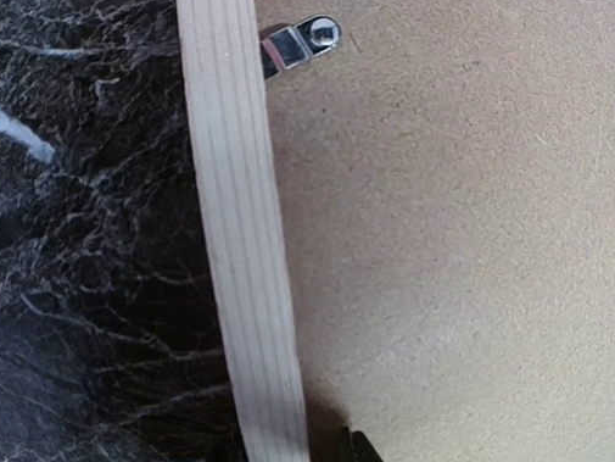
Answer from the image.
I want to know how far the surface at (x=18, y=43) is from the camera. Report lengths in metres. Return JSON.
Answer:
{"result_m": 0.073}
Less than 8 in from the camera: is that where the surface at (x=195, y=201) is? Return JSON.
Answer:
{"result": true}
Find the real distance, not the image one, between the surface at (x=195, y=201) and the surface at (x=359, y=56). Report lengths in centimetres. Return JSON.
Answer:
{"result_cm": 5.0}
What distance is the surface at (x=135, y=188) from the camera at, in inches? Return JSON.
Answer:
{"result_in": 3.4}
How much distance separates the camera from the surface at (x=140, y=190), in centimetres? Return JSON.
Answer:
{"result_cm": 8.6}
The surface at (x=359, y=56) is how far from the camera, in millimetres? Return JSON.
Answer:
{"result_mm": 90}
